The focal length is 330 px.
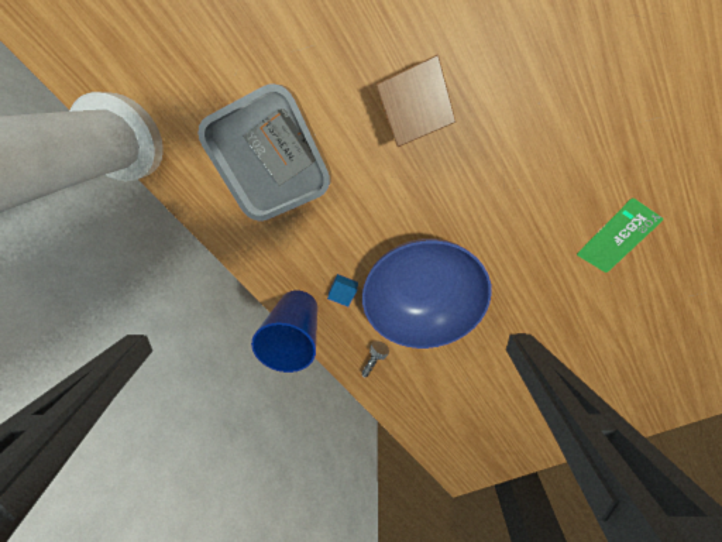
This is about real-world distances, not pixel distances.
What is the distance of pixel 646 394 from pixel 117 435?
0.782 metres

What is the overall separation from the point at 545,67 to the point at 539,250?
20.4 centimetres

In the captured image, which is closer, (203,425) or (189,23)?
(189,23)

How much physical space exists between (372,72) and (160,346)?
0.506m

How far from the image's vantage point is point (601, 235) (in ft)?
1.327

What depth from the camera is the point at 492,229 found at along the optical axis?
16.03 inches

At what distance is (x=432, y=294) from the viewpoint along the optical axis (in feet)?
1.479

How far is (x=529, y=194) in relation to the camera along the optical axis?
385 millimetres

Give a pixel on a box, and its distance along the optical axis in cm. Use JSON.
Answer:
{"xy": [279, 146], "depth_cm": 33.7}

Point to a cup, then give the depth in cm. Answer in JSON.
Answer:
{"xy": [288, 340], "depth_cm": 45.0}

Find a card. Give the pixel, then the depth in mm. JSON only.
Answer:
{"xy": [619, 235], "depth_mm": 403}

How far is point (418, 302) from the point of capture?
458 mm

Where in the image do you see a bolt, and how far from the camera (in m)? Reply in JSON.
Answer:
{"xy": [378, 352], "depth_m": 0.476}

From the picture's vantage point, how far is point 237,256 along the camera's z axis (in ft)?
1.440

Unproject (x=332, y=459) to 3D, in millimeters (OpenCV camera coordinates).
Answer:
(-65, 424, 739)

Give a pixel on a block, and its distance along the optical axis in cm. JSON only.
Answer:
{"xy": [343, 290], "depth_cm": 43.4}

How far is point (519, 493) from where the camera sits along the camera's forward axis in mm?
1071

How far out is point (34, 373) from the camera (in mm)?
381

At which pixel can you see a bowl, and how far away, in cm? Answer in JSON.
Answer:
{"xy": [426, 294], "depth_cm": 45.1}

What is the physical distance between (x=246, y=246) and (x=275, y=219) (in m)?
0.058

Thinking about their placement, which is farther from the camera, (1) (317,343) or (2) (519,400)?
(2) (519,400)

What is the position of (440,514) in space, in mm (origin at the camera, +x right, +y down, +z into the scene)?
(487, 1488, 2004)

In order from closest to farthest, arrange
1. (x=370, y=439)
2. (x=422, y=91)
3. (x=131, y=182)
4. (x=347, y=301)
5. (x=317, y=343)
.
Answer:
(x=422, y=91) < (x=347, y=301) < (x=317, y=343) < (x=131, y=182) < (x=370, y=439)
